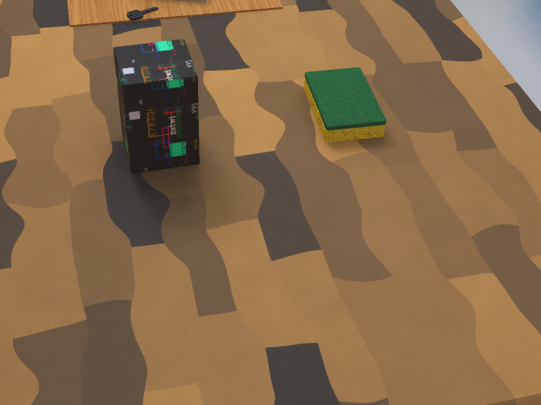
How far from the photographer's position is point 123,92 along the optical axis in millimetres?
808

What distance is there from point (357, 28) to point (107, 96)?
1.161ft

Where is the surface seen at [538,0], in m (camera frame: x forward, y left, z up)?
(2.466, -0.790, 0.596)

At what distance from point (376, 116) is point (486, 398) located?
1.163 feet

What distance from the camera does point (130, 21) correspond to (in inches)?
43.33

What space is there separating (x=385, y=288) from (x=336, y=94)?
0.273 metres

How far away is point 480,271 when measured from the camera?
2.643 feet

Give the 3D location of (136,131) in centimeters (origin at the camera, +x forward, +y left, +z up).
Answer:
(84.5, 13.7, 7.3)

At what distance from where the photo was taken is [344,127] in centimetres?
92.2

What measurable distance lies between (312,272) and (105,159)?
27.0cm

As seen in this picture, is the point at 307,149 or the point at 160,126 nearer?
the point at 160,126

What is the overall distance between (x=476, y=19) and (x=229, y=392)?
1.916 meters

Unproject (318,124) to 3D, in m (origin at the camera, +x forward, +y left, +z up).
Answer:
(0.953, -0.055, 0.090)

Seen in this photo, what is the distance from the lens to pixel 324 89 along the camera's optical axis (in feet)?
3.173

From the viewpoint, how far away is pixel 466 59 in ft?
3.503

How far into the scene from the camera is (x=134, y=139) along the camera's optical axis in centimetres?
85.2

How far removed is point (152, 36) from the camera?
107.8 cm

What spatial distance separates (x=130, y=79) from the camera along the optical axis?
2.659ft

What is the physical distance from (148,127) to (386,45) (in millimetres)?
386
